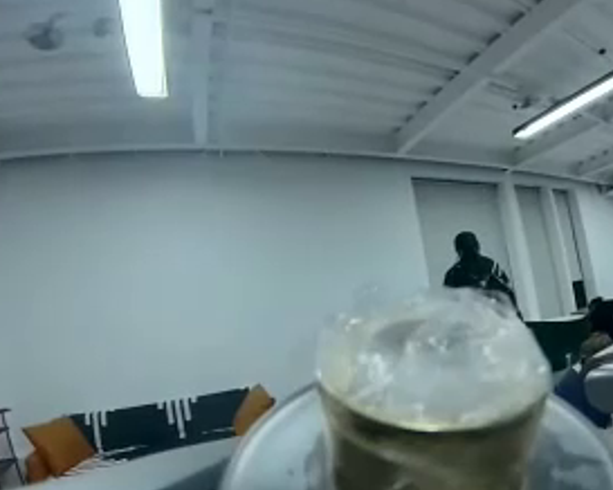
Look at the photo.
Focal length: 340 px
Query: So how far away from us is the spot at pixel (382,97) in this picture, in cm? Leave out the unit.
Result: 285.6
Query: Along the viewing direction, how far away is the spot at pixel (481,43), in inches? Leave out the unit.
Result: 82.5
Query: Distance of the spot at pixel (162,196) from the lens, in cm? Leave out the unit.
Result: 305.2
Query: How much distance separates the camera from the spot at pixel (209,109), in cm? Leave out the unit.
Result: 289.5
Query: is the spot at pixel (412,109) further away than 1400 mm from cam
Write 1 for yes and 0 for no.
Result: 1
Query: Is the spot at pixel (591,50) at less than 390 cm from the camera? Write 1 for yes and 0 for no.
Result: 1
